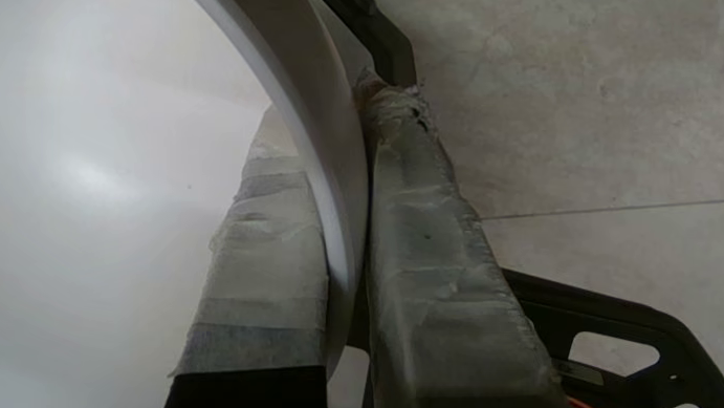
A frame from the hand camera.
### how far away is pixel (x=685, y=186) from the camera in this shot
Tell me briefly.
Estimated at 29.2 inches.

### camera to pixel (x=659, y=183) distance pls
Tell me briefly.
Close to 29.3 inches.

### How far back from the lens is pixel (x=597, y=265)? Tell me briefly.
32.1 inches from the camera.

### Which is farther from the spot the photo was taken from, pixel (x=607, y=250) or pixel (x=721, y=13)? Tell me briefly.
pixel (x=607, y=250)

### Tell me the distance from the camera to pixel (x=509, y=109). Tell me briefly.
28.6 inches from the camera.

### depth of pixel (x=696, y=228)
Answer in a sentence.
Its depth is about 30.1 inches.

